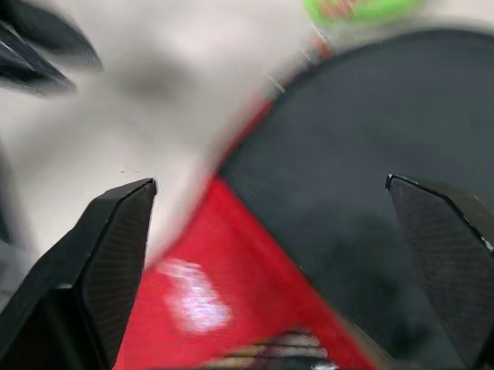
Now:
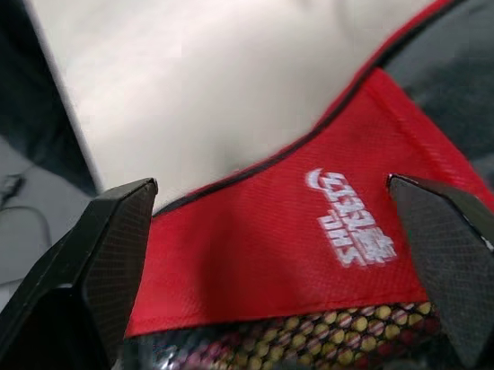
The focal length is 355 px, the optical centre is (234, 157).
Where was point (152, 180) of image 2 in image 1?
on the gripper
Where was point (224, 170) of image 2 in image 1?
hidden
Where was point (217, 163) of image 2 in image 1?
hidden
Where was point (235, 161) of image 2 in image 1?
hidden
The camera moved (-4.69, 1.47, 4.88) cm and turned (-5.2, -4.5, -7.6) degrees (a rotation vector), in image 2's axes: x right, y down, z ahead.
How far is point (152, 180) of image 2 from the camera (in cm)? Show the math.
Match in image 1: it moves with the camera, so can't triangulate
Depth by eye ~ 10.2 cm
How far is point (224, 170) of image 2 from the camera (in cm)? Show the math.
Match in image 1: hidden, so can't triangulate
Depth by eye ~ 15.1 cm
